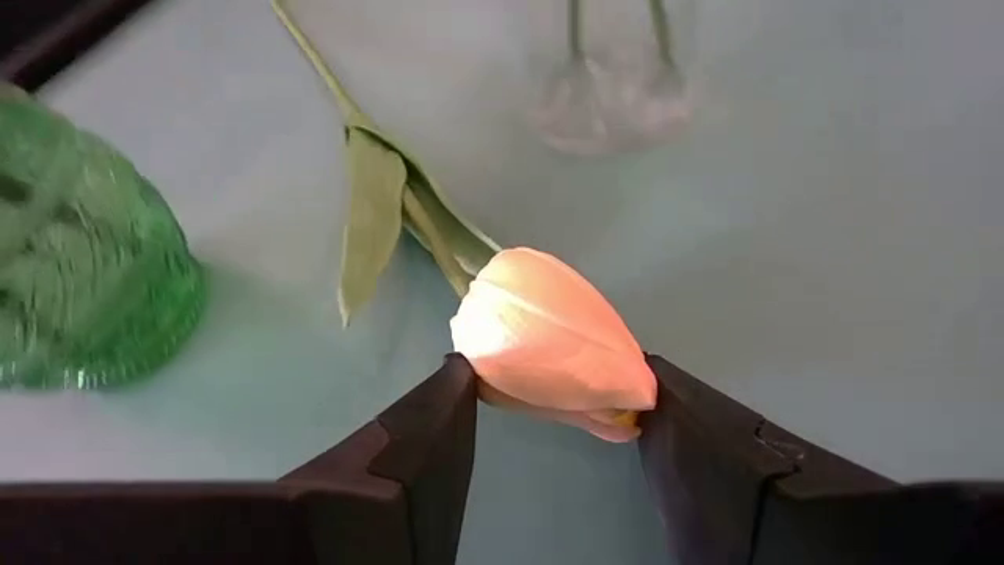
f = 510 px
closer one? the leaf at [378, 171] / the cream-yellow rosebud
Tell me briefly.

The cream-yellow rosebud, I think.

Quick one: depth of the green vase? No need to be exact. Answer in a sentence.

It's about 13 cm away.

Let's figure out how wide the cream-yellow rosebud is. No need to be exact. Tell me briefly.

Probably around 4 cm.

